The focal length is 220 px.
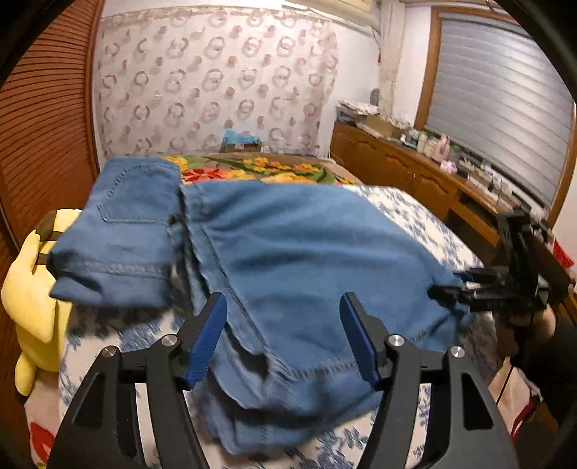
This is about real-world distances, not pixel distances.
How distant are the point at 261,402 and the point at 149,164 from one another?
348 millimetres

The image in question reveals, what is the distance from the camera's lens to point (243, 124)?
5.794 ft

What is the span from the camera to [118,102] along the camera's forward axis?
1184 millimetres

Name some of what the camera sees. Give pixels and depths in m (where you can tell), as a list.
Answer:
- yellow plush toy (32,282)
- blue pants (274,251): 0.211 m
- pocket panel (122,230): 0.191 m

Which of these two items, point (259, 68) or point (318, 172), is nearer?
point (318, 172)

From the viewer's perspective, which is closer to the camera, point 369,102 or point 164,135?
point 164,135

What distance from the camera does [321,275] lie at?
20.4cm

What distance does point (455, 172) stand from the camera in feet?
3.75

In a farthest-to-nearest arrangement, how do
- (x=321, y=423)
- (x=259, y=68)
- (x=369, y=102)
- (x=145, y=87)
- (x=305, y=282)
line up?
(x=369, y=102) > (x=259, y=68) > (x=145, y=87) > (x=305, y=282) > (x=321, y=423)

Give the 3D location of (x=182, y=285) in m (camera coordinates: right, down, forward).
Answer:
(-0.098, 0.042, 0.200)

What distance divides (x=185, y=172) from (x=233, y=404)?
1122 mm

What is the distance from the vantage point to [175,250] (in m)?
0.22

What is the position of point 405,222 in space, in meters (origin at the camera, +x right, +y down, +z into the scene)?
(0.239, -0.038, 0.388)

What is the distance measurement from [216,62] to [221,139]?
0.72 meters

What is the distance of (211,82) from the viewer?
143.1 cm

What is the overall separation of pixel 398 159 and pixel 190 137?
5.568ft

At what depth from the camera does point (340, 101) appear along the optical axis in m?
1.84

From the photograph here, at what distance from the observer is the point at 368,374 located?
0.214 ft
